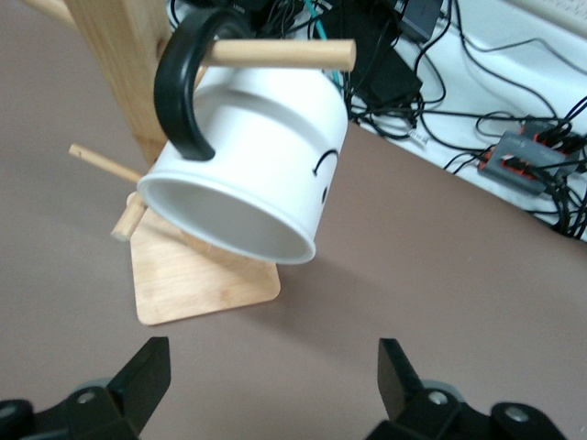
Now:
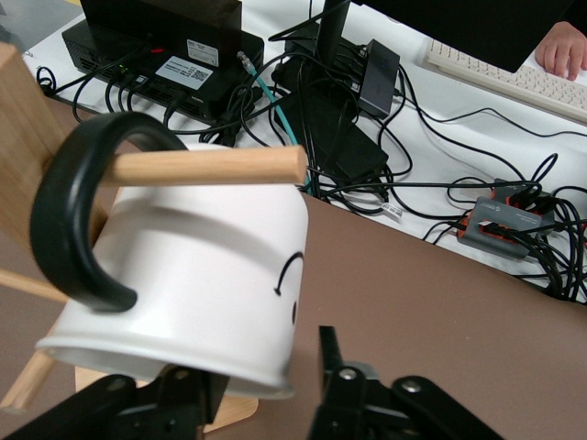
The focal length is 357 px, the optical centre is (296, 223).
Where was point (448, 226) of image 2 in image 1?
[470, 158]
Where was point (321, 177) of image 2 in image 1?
[354, 98]
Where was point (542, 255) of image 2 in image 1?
[557, 193]
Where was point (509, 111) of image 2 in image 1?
[559, 44]
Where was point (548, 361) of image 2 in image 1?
[539, 286]
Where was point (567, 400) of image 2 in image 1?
[548, 318]
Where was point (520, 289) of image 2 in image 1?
[529, 223]
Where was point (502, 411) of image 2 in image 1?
[488, 320]
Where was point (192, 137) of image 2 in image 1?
hidden
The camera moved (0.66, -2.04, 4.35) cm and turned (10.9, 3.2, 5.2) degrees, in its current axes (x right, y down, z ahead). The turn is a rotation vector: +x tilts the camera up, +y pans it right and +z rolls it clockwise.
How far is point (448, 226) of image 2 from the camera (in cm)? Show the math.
Match in image 1: (470, 158)
Lens distortion: small
Without the rotation = (470, 158) rotated by (-10.9, -3.2, -5.2) degrees = (440, 213)
Disparity in y = 213 - 226 = -13 px
Pixels from centre = 213 - 223 = -10 px
Depth = (focal length * move down - pixels from centre * move ahead) / disparity = (357 * (-2.04) - (-10) * 4.35) / (-13) = (-728.28 - (-43.5)) / (-13) = -684.78 / (-13) = 52.7 cm
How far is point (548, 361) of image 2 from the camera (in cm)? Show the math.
Match in image 1: (539, 286)
Lens distortion: small
Without the rotation = (539, 286) rotated by (-10.9, -3.2, -5.2) degrees = (529, 333)
Disparity in y = 333 - 361 = -28 px
Pixels from centre = 333 - 223 = 110 px
Depth = (focal length * move down - pixels from centre * move ahead) / disparity = (357 * (-2.04) - 110 * 4.35) / (-28) = (-728.28 - 478.5) / (-28) = -1206.78 / (-28) = 43.1 cm
